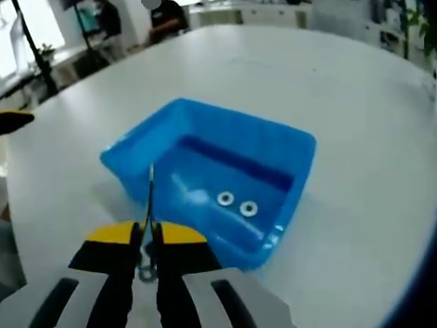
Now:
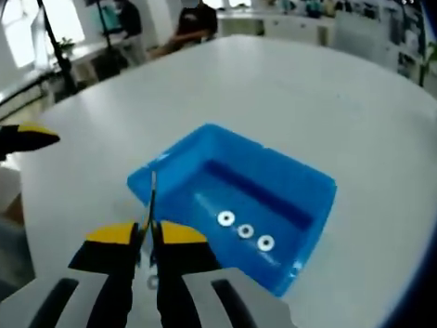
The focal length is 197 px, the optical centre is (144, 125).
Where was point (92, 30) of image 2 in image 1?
[71, 33]
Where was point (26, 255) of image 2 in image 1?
[14, 247]
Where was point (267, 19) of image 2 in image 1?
[245, 10]
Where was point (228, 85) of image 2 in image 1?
[203, 70]
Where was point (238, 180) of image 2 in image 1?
[214, 151]
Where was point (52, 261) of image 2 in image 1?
[37, 249]
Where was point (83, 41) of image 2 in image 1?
[64, 46]
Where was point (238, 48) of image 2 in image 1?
[214, 37]
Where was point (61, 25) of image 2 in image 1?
[41, 32]
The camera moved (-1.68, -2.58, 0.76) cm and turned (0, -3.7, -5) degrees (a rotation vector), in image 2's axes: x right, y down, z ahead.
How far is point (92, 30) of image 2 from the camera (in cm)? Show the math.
In image 1: (71, 33)
Lens distortion: too large to triangulate
Depth ≈ 373.4 cm
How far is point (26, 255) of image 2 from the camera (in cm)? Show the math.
In image 1: (14, 247)
Lens distortion: too large to triangulate
Depth ≈ 18.2 cm
